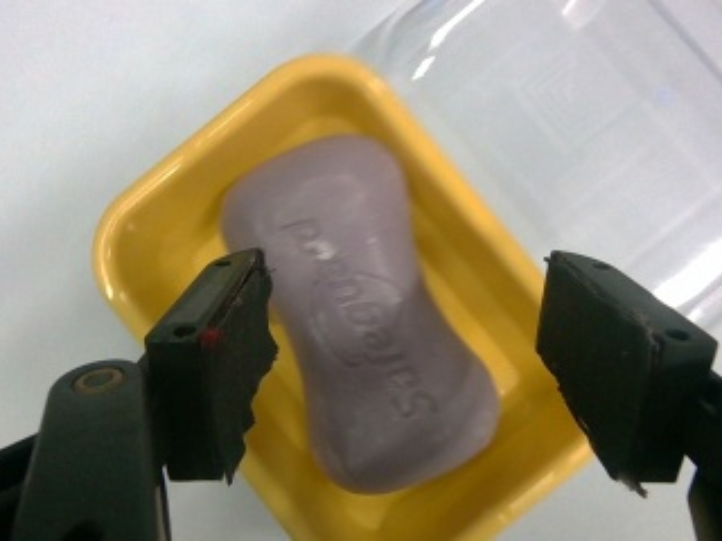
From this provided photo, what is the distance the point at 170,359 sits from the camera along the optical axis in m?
0.07

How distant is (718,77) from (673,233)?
0.175 feet

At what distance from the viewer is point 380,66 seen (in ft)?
0.53

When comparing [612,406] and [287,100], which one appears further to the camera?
[287,100]

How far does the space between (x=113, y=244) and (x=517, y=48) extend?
13.7 cm

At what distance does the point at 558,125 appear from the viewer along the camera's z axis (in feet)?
0.52

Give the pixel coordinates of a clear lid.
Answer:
[605,145]

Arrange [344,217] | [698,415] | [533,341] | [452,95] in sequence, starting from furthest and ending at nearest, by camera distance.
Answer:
[452,95]
[533,341]
[344,217]
[698,415]

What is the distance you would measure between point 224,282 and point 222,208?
5.5 cm

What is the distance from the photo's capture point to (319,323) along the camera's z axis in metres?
0.12

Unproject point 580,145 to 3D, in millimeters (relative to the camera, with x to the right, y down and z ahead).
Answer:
(72, -41, 159)

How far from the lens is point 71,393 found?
0.07m

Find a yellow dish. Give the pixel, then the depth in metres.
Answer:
[154, 242], 0.140 metres

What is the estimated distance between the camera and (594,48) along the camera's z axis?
0.16m

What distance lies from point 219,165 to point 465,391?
89 mm

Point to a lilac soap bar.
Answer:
(362, 339)

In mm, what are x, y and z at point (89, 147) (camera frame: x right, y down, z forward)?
(-92, -42, 165)

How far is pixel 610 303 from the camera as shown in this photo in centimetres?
7.9

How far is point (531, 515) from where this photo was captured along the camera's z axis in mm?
156

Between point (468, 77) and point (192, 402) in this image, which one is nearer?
point (192, 402)
